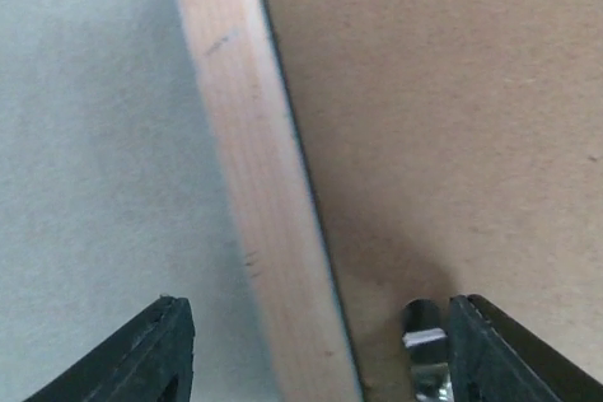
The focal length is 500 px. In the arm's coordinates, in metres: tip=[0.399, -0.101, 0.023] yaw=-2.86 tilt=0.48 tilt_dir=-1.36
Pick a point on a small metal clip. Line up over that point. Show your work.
Small metal clip: at (425, 339)
Going straight down, the gripper lands at: (319, 325)
Error right in the picture ≈ 0.021 m
Error up in the picture ≈ -0.003 m
Picture right, in the arm's axes = (cos(yaw), sin(yaw)) = (cos(-2.86), sin(-2.86)) = (-0.961, -0.278)
Picture up, in the arm's axes = (-sin(yaw), cos(yaw)) = (0.278, -0.961)
Move = error right · picture right + error up · picture up = 0.021 · (-0.961, -0.278) + (-0.003) · (0.278, -0.961) = (-0.021, -0.003) m
Target = tip + move = (0.399, -0.101) + (-0.021, -0.003) = (0.378, -0.104) m
Distance to move = √((-0.021)² + (-0.003)²) = 0.021 m
Lined up before the move (within 0.02 m)? 0.021 ≥ 0.02, so no
